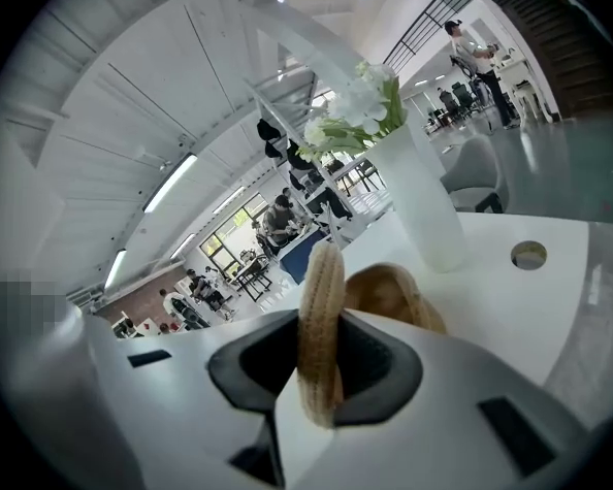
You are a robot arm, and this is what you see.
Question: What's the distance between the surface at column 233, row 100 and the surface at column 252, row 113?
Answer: ~370 mm

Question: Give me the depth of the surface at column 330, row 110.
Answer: ~158 mm

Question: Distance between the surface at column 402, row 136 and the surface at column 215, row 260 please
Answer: ~4994 mm

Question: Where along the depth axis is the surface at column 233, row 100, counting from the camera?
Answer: ~1646 mm

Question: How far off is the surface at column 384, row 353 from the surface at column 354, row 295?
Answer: ~204 mm

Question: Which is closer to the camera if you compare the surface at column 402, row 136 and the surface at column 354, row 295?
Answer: the surface at column 402, row 136

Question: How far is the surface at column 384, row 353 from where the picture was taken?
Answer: ~63 mm

